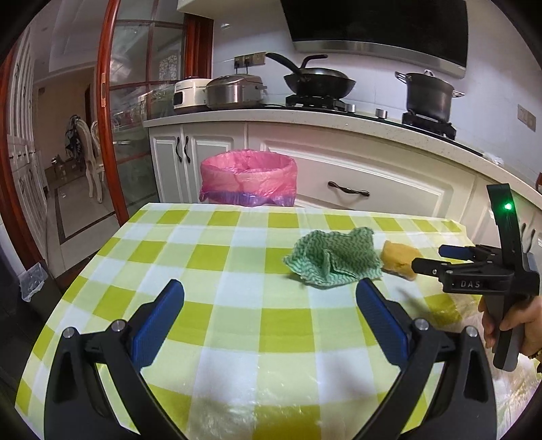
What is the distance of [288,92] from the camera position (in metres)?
1.053

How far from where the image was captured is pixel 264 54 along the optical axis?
3.245 feet

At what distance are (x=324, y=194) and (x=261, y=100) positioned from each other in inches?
30.01

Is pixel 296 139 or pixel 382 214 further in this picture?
pixel 296 139

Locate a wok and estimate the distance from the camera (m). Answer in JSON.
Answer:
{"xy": [318, 81], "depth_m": 0.618}

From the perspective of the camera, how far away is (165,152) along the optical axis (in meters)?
0.983

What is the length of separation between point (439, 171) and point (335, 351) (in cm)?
50.8

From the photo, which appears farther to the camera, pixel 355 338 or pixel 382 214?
pixel 382 214

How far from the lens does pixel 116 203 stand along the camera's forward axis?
3.529 ft

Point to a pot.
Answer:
(430, 92)

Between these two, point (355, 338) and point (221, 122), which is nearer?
point (355, 338)

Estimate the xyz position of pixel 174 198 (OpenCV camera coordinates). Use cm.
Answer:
(-56.1, -14.4, 112.9)

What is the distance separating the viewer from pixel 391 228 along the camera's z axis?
0.376 m

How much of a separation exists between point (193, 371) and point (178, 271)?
0.489 ft

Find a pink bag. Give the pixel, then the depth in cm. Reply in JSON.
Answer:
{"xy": [249, 179], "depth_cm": 42.1}

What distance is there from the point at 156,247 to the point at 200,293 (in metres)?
0.134

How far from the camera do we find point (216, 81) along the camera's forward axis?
0.873 m

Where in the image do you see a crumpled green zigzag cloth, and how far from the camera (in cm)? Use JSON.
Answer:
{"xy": [334, 259], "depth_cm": 25.5}

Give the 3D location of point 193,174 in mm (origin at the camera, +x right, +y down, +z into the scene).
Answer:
(-363, -230, 929)

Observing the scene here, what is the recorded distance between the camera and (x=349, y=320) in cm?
20.7

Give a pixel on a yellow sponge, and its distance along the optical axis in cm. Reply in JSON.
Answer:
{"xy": [400, 259], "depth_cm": 25.2}

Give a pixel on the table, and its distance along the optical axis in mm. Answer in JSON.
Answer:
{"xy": [203, 304], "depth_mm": 225}

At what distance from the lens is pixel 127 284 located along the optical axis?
9.27 inches
